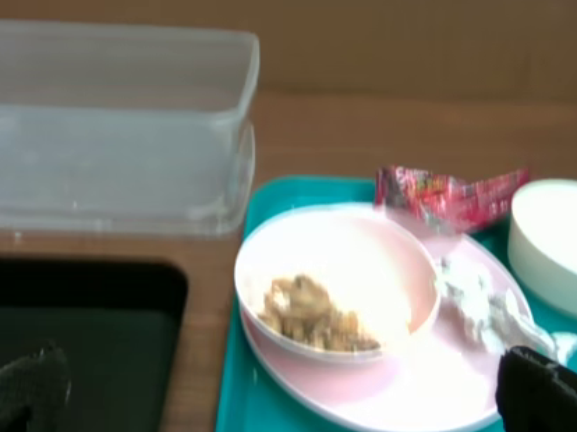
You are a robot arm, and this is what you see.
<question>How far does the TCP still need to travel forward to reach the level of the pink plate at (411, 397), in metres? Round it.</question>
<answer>Approx. 0.11 m.</answer>
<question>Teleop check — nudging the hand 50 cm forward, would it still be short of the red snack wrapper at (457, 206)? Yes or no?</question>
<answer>No</answer>
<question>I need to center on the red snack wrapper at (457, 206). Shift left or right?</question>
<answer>The answer is right.</answer>
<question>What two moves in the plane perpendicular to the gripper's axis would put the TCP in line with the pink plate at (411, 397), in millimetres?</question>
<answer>To center the pink plate at (411, 397) on the tool axis, the gripper moves 71 mm right and 133 mm down.</answer>
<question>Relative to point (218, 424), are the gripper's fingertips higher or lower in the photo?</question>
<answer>In the photo, the gripper's fingertips appear higher than point (218, 424).</answer>
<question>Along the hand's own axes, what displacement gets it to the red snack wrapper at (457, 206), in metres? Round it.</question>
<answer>Move 0.14 m right, 0.09 m down and 0.25 m forward.</answer>
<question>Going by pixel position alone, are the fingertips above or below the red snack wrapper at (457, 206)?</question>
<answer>The fingertips appear below the red snack wrapper at (457, 206) in the shot.</answer>
